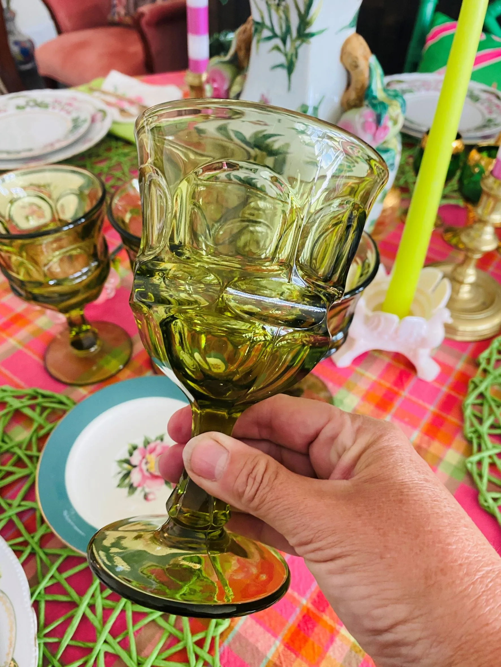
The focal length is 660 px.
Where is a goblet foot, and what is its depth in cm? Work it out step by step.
Location: (187, 568)
Edges: (87, 552), (287, 586)
Size in pixels = sqrt((287 - 87)**2 + (586 - 552)**2) = 203 px
Physical size ~ 7.4 cm
Depth = focal length * physical size / size in pixels = 660 * 7.4 / 203 = 24.1 cm
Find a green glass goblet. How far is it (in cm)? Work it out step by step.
Location: (232, 315)
Edges: (180, 611), (268, 107)
Size in pixels = sqrt((268 - 180)**2 + (611 - 107)**2) = 512 px
Physical size ~ 16.4 cm
Depth = focal length * physical size / size in pixels = 660 * 16.4 / 512 = 21.1 cm
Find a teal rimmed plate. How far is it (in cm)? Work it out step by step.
Location: (107, 458)
Edges: (56, 534), (163, 375)
Size in pixels = sqrt((163 - 56)**2 + (534 - 375)**2) = 192 px
Physical size ~ 8.6 cm
Depth = focal length * physical size / size in pixels = 660 * 8.6 / 192 = 29.6 cm
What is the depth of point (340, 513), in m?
0.219
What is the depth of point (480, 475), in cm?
30.0
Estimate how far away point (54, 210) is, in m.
0.346
